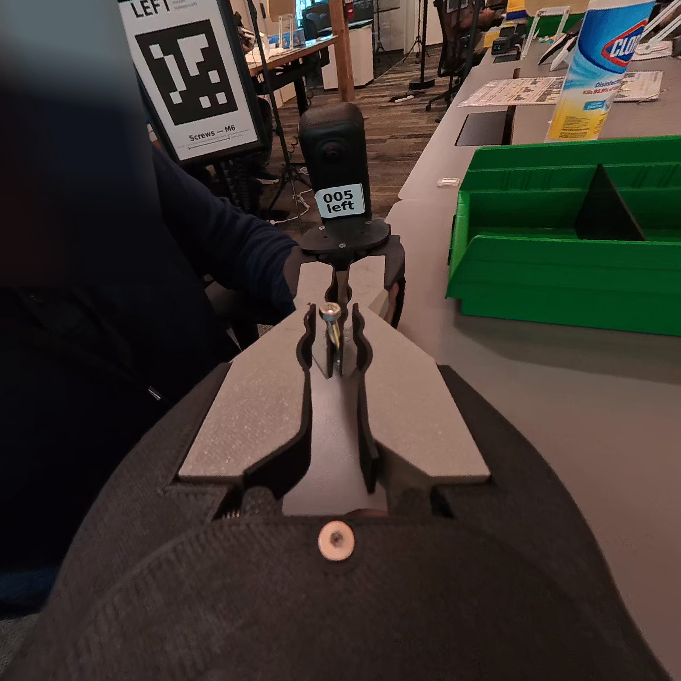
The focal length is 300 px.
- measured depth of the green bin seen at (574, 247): 0.232 m
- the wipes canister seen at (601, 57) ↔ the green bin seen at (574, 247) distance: 0.492 m
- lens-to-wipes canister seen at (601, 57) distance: 0.465 m
